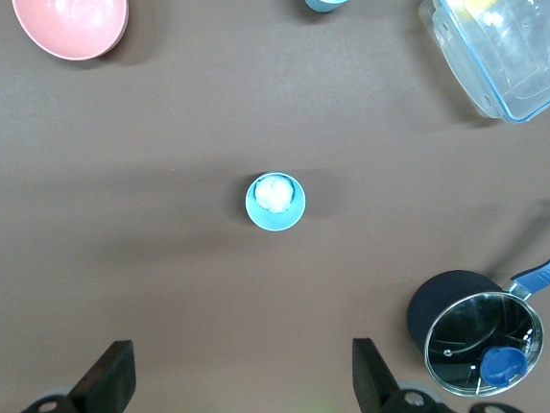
Out of pixel 131,385 and pixel 115,298, closest to the camera is pixel 131,385.
Out of pixel 23,294 and pixel 105,371, closest to the camera is pixel 105,371.
Along the camera's viewing axis, pixel 328,95 is 0.52 m out.
Measured from the camera, pixel 487,139 is 0.54 m away.
